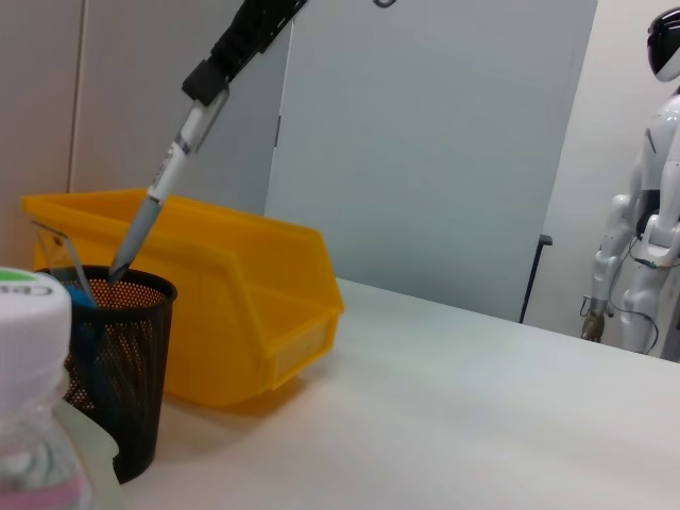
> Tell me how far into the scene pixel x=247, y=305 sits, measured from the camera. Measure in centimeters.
Somewhere near 42.8 cm.
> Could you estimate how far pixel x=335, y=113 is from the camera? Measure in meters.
I'd say 0.917 m.
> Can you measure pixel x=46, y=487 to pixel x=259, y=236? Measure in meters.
Best guess: 0.436 m.
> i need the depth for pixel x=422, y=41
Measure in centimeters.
Estimated at 88.7 cm.
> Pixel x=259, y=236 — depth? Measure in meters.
Around 0.557 m.
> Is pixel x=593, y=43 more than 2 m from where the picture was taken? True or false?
True.
